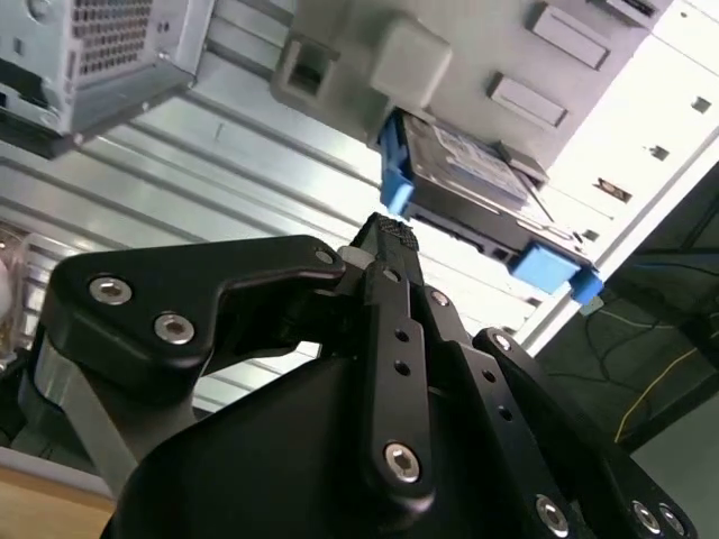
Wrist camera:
Q1. In the actual world, point (482, 153) is how far from point (676, 430)? [centimetres] Just the number.
A1. 181.1

Q2. Give me the range from the camera to point (700, 234). [centimetres] Just the number.
A2. 120.1

Q3. Given point (109, 160) and point (676, 430), return the one closer to the camera.
A3. point (109, 160)

Q4. Work out how far point (482, 153) is from the camera's viewpoint. [centimetres] Just the number.
A4. 29.6

Q5. Who's farther from the camera here, point (135, 88) or point (297, 103)?
A5. point (297, 103)

Q6. How far does the camera sit from point (91, 311)? [centimetres] Just the number.
A6. 6.8

Q7. How much distance lies between point (700, 234) and point (109, 160), point to point? [centimetres] Just the number.
A7. 141.5

